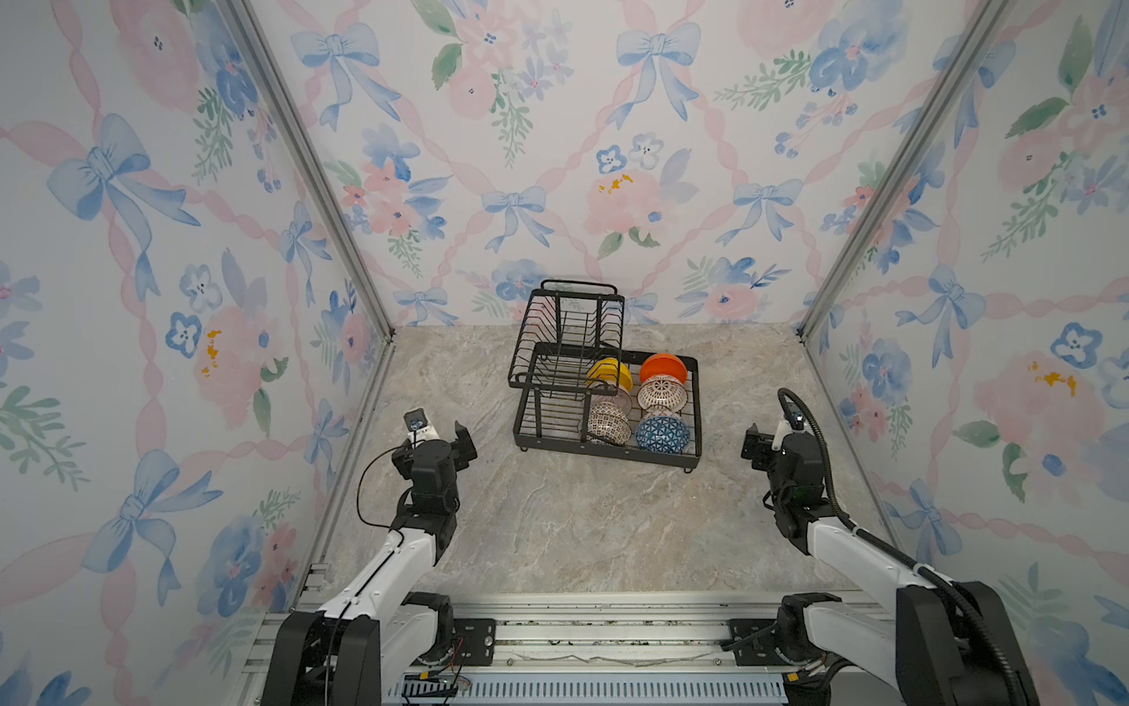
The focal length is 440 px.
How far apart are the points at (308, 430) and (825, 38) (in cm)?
122.2
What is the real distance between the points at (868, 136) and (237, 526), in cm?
133.9
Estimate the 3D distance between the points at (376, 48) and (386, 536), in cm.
80.9
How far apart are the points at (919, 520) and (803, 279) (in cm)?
60.7
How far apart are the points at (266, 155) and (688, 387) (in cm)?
98.6
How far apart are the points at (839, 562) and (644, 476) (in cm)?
43.1
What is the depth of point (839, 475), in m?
0.957
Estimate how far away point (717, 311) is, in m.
1.216
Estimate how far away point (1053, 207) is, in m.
0.627
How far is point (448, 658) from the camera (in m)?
0.731
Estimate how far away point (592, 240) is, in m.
1.052
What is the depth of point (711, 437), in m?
1.015
